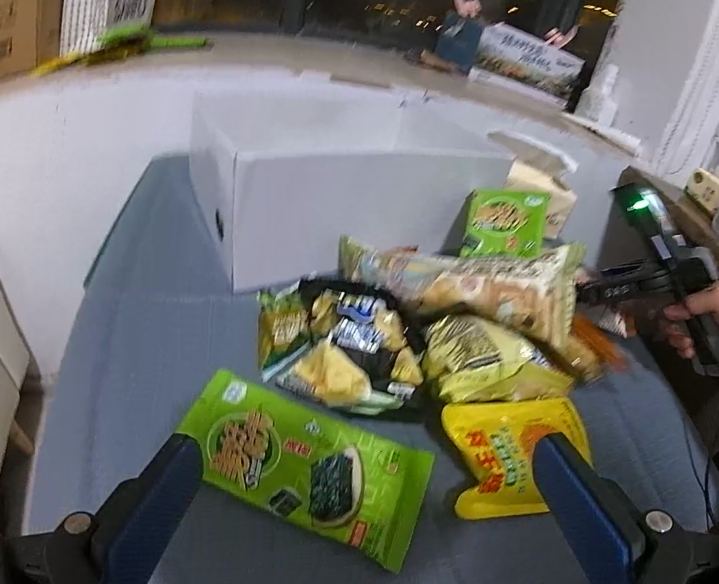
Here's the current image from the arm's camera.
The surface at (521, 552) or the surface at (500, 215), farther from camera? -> the surface at (500, 215)
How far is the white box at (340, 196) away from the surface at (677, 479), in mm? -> approx. 391mm
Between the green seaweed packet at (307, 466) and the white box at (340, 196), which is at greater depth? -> the white box
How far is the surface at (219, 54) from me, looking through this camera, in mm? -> approx. 523mm
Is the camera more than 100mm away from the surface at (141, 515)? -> no
